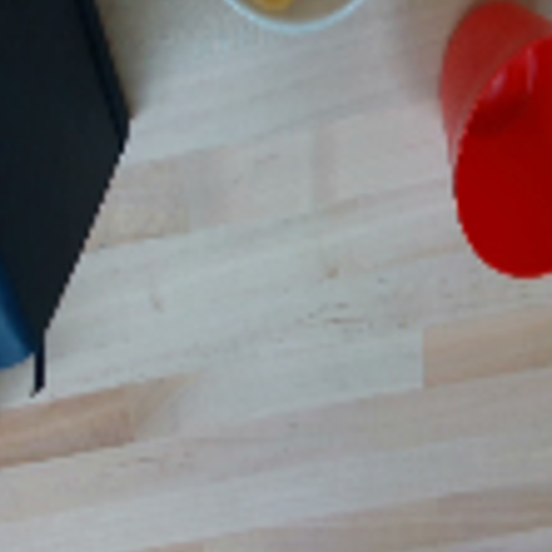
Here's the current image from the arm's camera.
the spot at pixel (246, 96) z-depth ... 0.328 meters
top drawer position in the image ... Not in this picture
